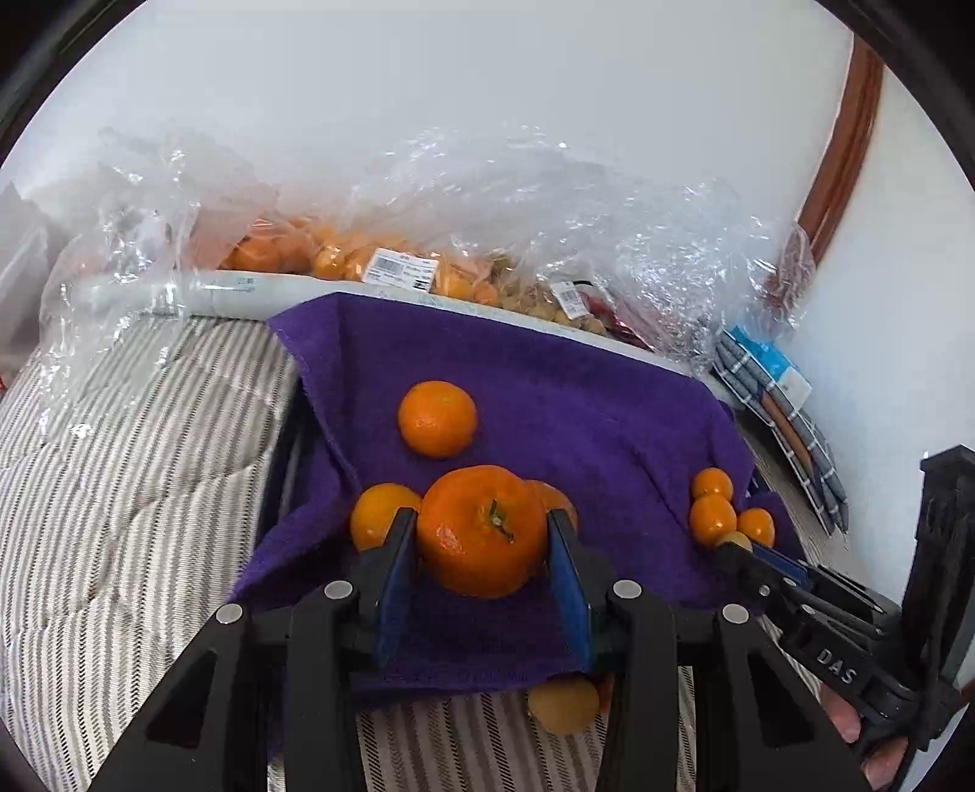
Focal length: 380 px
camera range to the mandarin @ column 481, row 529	0.101 m
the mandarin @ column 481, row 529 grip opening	0.039 m
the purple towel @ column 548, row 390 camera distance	0.262 m
